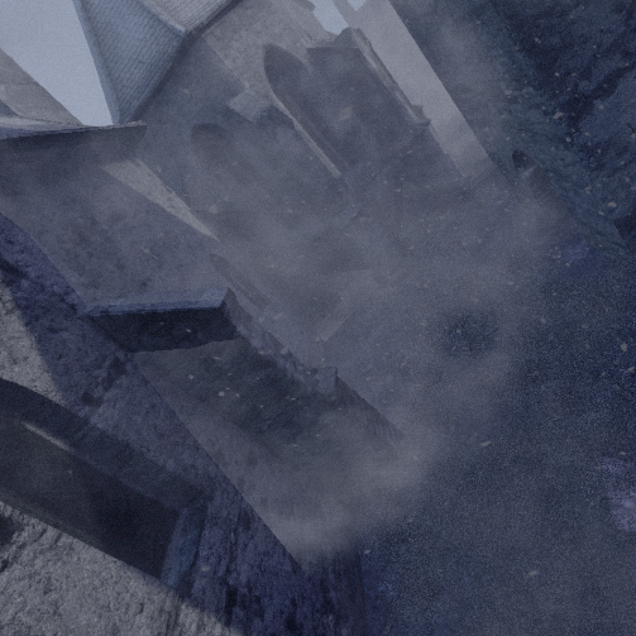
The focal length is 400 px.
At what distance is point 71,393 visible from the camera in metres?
4.03

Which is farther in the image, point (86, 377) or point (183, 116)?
point (183, 116)

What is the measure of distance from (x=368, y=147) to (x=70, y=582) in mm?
11700

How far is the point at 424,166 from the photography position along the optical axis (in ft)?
38.9

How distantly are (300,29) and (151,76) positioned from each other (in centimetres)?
428

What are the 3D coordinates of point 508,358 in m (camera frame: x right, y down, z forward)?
(2.75, 0.59, 5.72)

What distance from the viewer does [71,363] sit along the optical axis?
4.27 meters

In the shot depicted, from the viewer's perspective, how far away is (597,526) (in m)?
3.73

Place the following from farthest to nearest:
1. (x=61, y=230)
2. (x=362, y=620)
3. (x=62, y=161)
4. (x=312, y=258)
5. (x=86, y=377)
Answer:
(x=312, y=258) > (x=62, y=161) > (x=61, y=230) > (x=362, y=620) > (x=86, y=377)

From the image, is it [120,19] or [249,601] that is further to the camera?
[120,19]

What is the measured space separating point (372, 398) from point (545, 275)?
13.0 feet

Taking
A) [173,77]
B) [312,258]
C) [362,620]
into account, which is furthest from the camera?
[312,258]

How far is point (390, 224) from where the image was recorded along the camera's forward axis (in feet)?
39.7

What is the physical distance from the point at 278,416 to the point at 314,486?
144 cm

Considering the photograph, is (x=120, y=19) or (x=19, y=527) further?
(x=120, y=19)

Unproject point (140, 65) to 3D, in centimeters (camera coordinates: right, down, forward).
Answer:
(-429, -612, 1028)

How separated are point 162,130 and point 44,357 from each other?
8390 millimetres

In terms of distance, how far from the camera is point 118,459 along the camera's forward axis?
4.19 metres

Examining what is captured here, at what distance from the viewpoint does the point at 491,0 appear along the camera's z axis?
456 cm

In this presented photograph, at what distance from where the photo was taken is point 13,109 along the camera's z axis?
13.0m

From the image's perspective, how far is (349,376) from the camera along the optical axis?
31.9 ft

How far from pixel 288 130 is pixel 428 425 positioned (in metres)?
7.25

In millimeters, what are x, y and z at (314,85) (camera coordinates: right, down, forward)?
(-81, -6195, 11190)
